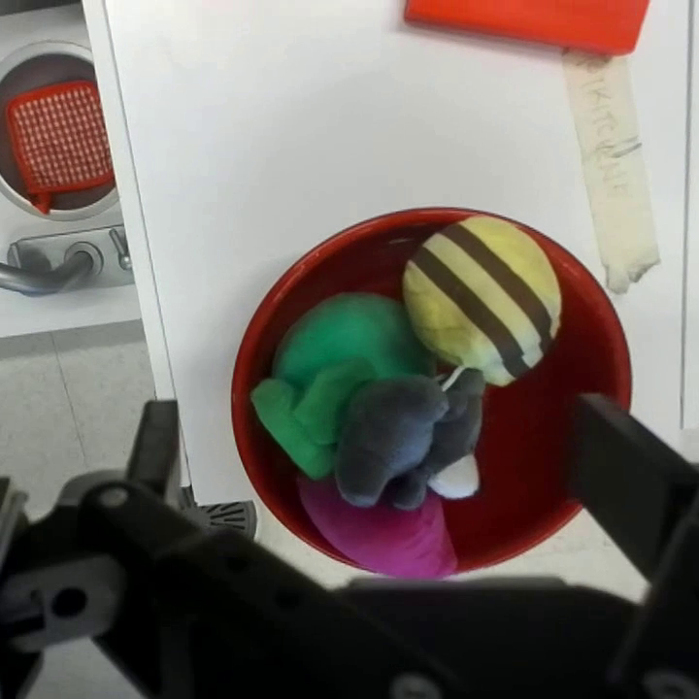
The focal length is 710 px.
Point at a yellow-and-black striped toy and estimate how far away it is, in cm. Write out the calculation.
Location: (483, 302)
Edges: (432, 351), (537, 245)
Size in pixels = √((537 - 432)² + (351 - 245)²) = 149 px
True size ≈ 5.1 cm
Distance from the camera = focal length × true size / size in pixels = 710 × 5.1 / 149 = 24.3 cm
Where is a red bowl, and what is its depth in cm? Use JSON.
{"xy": [522, 506], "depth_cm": 31.5}
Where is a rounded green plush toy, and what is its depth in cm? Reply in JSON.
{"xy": [349, 346], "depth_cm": 28.2}
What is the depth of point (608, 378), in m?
0.282
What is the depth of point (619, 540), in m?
0.139
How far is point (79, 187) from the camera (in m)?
0.720
